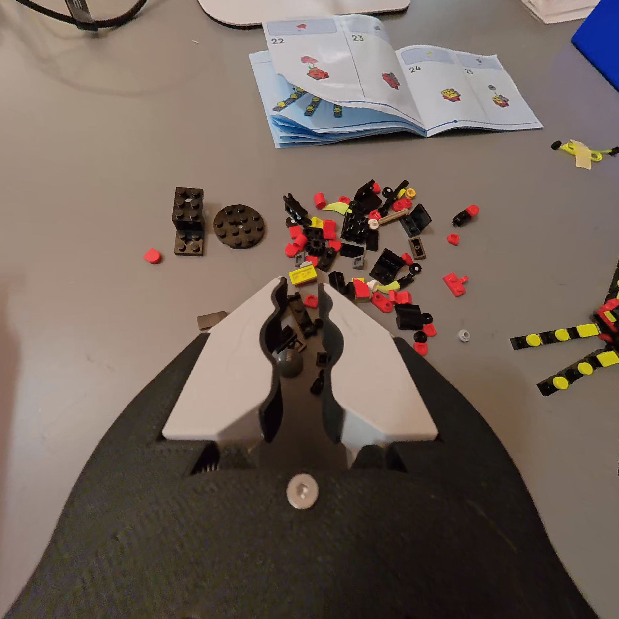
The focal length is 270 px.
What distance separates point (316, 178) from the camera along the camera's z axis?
7.85 inches

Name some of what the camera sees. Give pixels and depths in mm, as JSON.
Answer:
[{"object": "instruction booklet", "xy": [395, 83], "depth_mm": 216}]

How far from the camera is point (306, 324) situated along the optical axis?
16.0 cm

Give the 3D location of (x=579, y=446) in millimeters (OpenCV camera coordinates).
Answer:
(169, 86, 168)

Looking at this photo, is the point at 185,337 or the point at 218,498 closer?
the point at 218,498

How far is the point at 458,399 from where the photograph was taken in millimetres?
73

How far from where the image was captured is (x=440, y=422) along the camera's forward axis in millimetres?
67

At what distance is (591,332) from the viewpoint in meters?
0.18

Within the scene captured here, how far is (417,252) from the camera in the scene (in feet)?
0.63

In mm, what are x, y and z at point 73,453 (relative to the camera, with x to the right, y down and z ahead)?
(-112, 68, 124)

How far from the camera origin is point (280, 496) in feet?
0.16

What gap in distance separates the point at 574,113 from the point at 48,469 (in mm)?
509

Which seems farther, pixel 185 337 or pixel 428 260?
pixel 428 260

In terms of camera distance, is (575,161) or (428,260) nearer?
(428,260)

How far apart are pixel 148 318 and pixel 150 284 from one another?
2.0cm

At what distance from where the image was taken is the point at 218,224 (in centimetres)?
16.9

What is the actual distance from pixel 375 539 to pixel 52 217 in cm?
22.0

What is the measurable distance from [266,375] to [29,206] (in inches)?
7.49
